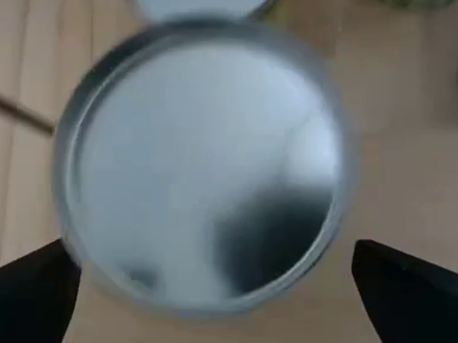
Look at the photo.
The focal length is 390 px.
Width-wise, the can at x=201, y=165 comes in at 6.2 cm.
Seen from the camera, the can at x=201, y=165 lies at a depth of 7.8 cm.
